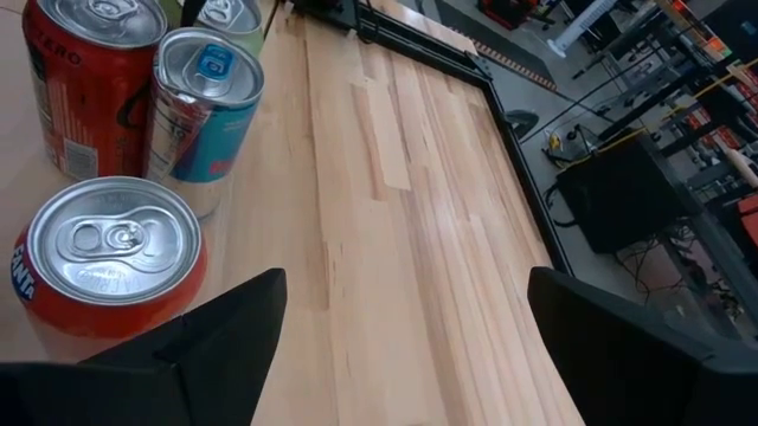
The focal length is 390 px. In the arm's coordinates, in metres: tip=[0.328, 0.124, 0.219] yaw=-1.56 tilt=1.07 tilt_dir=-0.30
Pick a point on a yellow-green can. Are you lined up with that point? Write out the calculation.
Yellow-green can: at (230, 17)
Spot straight below the gripper: (231, 408)
Error right in the image ~ -0.079 m
Error up in the image ~ 0.188 m
Image right, in the arm's axes = (cos(yaw), sin(yaw)) = (cos(-1.56), sin(-1.56)) = (0.011, -1.000)
Image up, in the arm's axes = (-sin(yaw), cos(yaw)) = (1.000, 0.011)
Move = error right * image right + error up * image up = -0.079 * (0.011, -1.000) + 0.188 * (1.000, 0.011) = (0.187, 0.081) m
Target = tip + move = (0.328, 0.124) + (0.187, 0.081) = (0.515, 0.205) m
Distance to move = sqrt(0.187**2 + 0.081**2) = 0.204 m
Lined up (within 0.02 m)? 0.204 >= 0.02, so no
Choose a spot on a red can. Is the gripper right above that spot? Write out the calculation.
Red can: at (109, 260)
Spot straight below the gripper: (231, 408)
Error right in the image ~ -0.083 m
Error up in the image ~ 0.018 m
Image right, in the arm's axes = (cos(yaw), sin(yaw)) = (cos(-1.56), sin(-1.56)) = (0.011, -1.000)
Image up, in the arm's axes = (-sin(yaw), cos(yaw)) = (1.000, 0.011)
Move = error right * image right + error up * image up = -0.083 * (0.011, -1.000) + 0.018 * (1.000, 0.011) = (0.017, 0.083) m
Target = tip + move = (0.328, 0.124) + (0.017, 0.083) = (0.345, 0.207) m
Distance to move = sqrt(0.017**2 + 0.083**2) = 0.085 m
Lined up (within 0.02 m)? 0.085 >= 0.02, so no
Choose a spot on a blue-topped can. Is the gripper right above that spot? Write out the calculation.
Blue-topped can: at (206, 71)
Spot straight below the gripper: (231, 408)
Error right in the image ~ -0.078 m
Error up in the image ~ 0.121 m
Image right, in the arm's axes = (cos(yaw), sin(yaw)) = (cos(-1.56), sin(-1.56)) = (0.011, -1.000)
Image up, in the arm's axes = (-sin(yaw), cos(yaw)) = (1.000, 0.011)
Move = error right * image right + error up * image up = -0.078 * (0.011, -1.000) + 0.121 * (1.000, 0.011) = (0.120, 0.079) m
Target = tip + move = (0.328, 0.124) + (0.120, 0.079) = (0.448, 0.203) m
Distance to move = sqrt(0.120**2 + 0.079**2) = 0.144 m
Lined up (within 0.02 m)? 0.144 >= 0.02, so no
